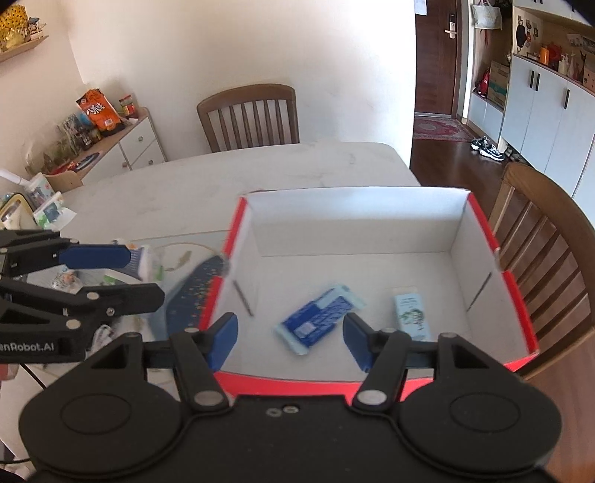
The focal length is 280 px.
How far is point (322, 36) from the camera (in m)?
0.877
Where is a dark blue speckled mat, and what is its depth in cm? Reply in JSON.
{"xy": [193, 293], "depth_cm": 36.6}
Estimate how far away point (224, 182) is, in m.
0.549
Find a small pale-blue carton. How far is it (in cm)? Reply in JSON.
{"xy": [411, 314], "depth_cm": 26.4}
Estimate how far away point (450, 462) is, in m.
0.033
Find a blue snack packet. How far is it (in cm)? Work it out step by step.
Location: (319, 318)
Edge pixels: (307, 303), (331, 331)
Apparent size = √((331 - 307)² + (331 - 303)²) = 37 px
Actual size ≈ 4.2 cm
Distance from the camera = focal length × actual size / apparent size = 280 × 4.2 / 37 = 31.8 cm
